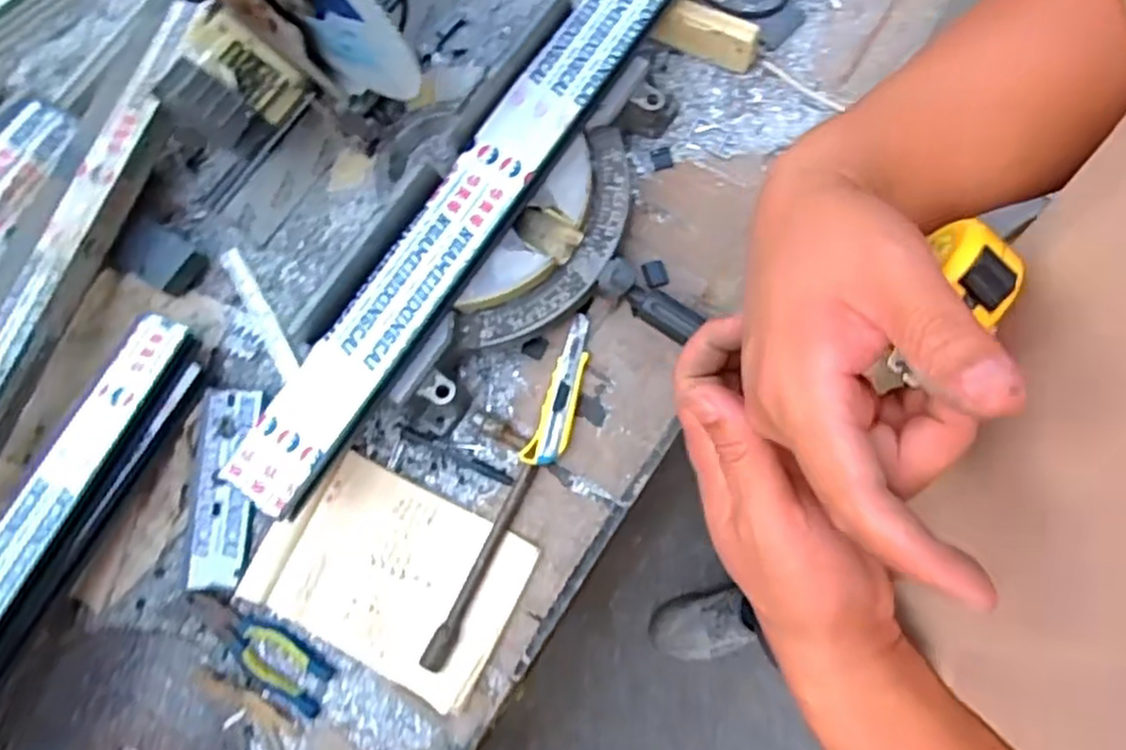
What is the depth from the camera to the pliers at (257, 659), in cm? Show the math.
Opposite edges: (187, 597), (325, 690)
True span parallel to the image plane ≈ 17.3 cm
Apparent span = √((325 − 187)² + (690 − 597)²) = 166 px
Focal length ≈ 750 px
Depth = focal length × true span ÷ apparent span = 750 × 17.3 ÷ 166 = 78.2 cm
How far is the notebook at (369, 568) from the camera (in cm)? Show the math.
Opposite edges: (269, 529), (493, 652)
True span parallel to the image plane ≈ 26.4 cm
Apparent span = √((493 − 269)² + (652 − 529)²) = 256 px
Depth = focal length × true span ÷ apparent span = 750 × 26.4 ÷ 256 = 77.3 cm
